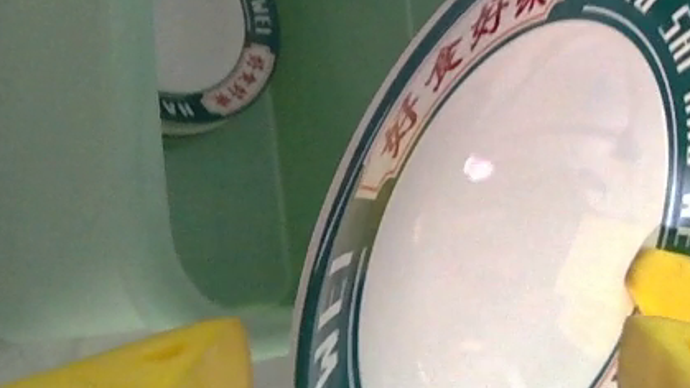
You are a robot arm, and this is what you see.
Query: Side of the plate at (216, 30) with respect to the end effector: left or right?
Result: Left, that's it.
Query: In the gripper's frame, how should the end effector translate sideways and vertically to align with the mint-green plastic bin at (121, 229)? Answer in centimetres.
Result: Go 10 centimetres to the left and 5 centimetres down.
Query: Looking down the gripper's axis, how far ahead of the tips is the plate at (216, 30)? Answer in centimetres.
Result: Around 38 centimetres forward.
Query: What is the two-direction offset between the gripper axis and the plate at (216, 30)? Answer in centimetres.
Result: The alignment correction needed for the plate at (216, 30) in the end effector's frame is 16 centimetres to the left and 8 centimetres down.
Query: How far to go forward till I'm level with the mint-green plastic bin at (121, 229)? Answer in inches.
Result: 4 inches in the pointing direction.
